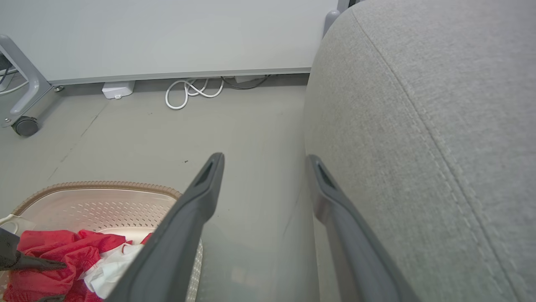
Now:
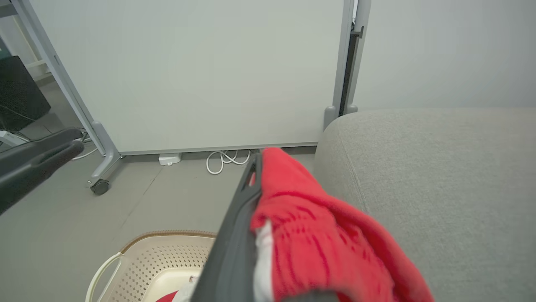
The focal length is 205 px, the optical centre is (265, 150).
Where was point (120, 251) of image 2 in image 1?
[13, 213]
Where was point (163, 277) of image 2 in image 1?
hidden
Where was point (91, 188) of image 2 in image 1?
[12, 127]
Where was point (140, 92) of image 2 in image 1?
out of view
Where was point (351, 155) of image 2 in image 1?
[386, 46]
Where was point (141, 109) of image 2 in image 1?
[58, 12]
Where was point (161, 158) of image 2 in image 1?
[105, 89]
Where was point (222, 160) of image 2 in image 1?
[187, 92]
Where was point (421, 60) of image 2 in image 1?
out of view
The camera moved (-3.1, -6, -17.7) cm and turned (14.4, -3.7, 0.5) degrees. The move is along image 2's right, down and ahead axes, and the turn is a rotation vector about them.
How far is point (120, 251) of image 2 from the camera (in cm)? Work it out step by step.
Same point in image 1: (13, 213)
Lens distortion: too large to triangulate
Depth ≈ 44.8 cm
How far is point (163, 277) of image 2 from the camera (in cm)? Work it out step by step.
Same point in image 1: hidden, so can't triangulate
Depth ≈ 53.6 cm
